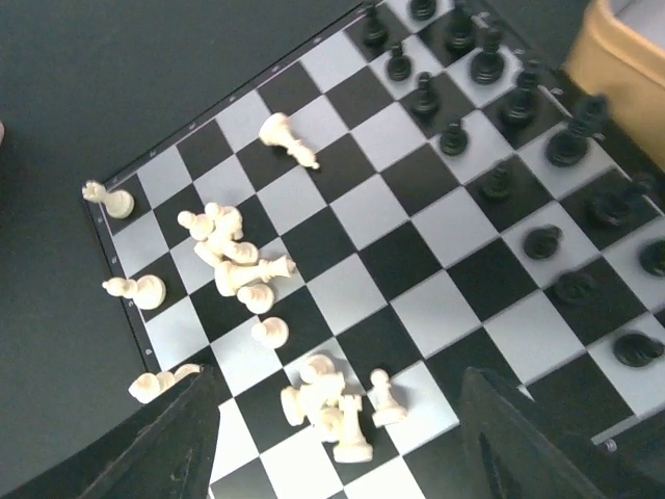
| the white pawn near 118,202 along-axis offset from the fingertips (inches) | 6 |
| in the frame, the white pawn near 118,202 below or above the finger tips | above |
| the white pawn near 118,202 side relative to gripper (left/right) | left |
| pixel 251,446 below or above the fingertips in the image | below |
